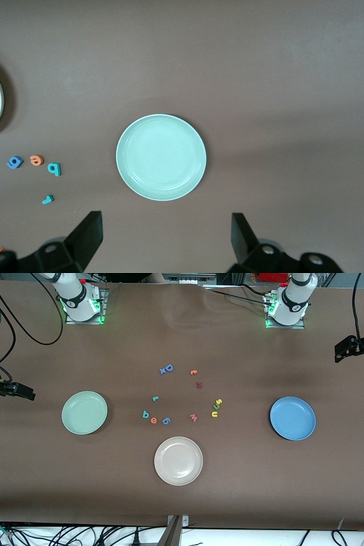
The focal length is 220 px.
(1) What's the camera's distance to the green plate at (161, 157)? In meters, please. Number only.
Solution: 0.50
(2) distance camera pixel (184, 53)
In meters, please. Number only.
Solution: 0.46
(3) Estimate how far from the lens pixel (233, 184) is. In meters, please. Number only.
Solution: 0.51
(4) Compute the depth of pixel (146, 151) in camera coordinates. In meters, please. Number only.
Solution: 0.50
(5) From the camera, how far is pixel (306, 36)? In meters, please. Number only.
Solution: 0.44
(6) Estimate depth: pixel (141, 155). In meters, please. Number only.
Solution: 0.50
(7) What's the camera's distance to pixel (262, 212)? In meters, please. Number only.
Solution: 0.53
